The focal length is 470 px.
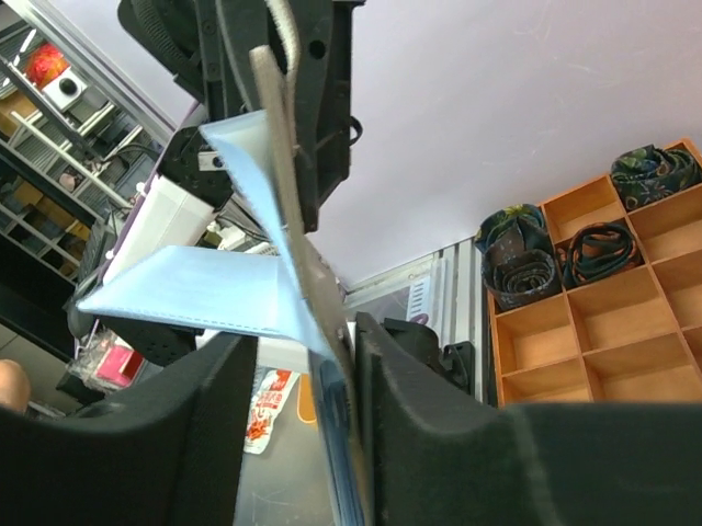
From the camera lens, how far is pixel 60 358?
371.5cm

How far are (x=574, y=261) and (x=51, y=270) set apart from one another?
4689 mm

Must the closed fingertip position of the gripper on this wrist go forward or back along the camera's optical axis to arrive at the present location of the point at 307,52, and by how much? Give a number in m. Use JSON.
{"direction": "forward", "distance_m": 0.047}

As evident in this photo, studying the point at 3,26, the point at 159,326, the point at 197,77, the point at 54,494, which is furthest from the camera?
the point at 3,26

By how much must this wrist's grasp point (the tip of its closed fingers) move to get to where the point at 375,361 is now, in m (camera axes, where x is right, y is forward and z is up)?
(0.019, -0.046, -0.003)

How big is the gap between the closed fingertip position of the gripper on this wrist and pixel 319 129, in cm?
10.9

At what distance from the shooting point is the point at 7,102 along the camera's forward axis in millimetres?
3694

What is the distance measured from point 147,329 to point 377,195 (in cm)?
41.7

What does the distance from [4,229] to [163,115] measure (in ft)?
13.762

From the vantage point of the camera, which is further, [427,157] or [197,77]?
[427,157]

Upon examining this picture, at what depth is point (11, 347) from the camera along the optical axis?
3.594 meters

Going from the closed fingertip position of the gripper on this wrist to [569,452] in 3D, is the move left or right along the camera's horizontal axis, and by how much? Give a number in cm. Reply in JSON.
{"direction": "right", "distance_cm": 2.9}

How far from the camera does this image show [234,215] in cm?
79.3

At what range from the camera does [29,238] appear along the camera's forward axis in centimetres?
408.9

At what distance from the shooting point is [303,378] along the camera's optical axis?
2.466 ft

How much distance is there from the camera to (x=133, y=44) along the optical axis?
0.635 meters

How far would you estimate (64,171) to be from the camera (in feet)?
13.169

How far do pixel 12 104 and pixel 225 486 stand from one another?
186.21 inches

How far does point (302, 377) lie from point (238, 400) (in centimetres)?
66.0

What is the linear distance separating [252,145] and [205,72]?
140 millimetres

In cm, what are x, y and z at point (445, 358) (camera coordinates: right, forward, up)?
(12.3, 62.5, -12.5)

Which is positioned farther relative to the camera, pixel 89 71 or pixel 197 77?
pixel 89 71

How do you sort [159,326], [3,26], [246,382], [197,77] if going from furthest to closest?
[3,26] > [159,326] > [197,77] > [246,382]

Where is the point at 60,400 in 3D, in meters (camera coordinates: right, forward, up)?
(-2.487, 3.894, -1.180)

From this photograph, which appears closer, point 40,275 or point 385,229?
point 385,229

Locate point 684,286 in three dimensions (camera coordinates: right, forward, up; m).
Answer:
(0.337, 0.492, -0.024)

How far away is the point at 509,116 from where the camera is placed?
622mm
